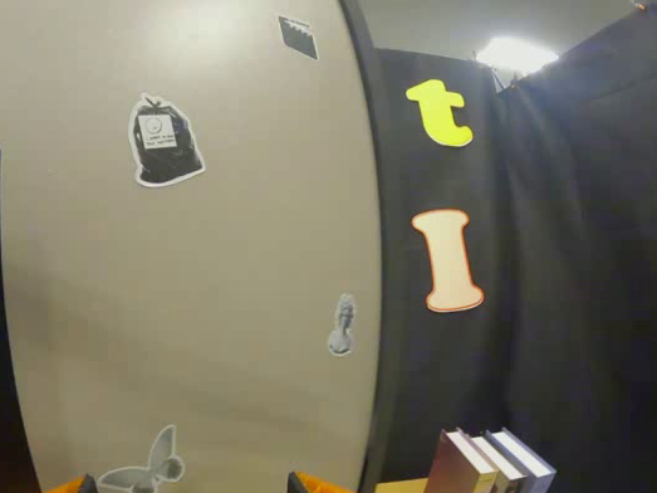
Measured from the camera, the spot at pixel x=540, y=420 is 920 mm away.
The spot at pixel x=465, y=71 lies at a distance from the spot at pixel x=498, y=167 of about 436 mm.
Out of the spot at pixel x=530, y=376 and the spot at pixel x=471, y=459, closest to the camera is the spot at pixel x=471, y=459.
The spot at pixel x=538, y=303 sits 1039 mm from the camera.
